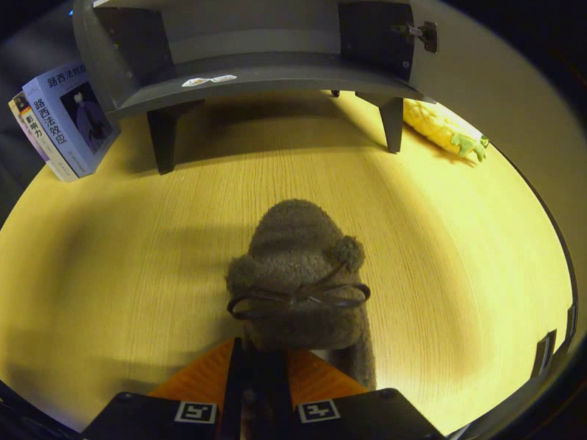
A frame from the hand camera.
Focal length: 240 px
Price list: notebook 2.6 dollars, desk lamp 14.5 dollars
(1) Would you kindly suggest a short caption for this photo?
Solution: Gripper over a fuzzy brown item
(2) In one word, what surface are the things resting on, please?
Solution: Table
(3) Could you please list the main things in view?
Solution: Books, a dark shelf, a brown fuzzy item, a yellow item with green, and a gripper
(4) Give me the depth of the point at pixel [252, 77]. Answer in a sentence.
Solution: Measured from the camera, the point at pixel [252, 77] is 8.1 inches away.
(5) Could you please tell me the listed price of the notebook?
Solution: 2.6 dollars
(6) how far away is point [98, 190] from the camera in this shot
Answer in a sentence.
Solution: Relative to the camera, point [98, 190] sits at a depth of 11.0 inches.
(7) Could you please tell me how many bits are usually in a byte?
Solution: Eight bits
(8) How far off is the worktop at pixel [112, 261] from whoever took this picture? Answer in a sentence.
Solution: The z-distance from the camera to the worktop at pixel [112, 261] is 8.3 inches.
